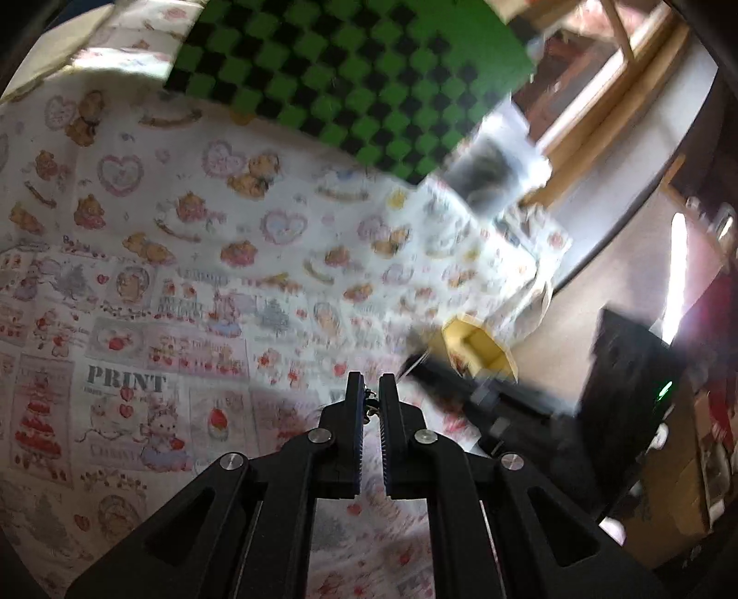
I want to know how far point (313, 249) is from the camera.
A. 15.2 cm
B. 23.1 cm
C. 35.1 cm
B
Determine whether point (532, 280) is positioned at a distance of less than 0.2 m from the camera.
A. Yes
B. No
B
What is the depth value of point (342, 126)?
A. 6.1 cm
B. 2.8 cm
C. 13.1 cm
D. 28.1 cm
C
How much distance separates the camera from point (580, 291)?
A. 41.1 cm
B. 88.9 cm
A
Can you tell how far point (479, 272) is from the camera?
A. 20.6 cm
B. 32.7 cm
B
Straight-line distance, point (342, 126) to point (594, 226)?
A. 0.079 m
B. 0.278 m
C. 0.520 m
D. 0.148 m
C
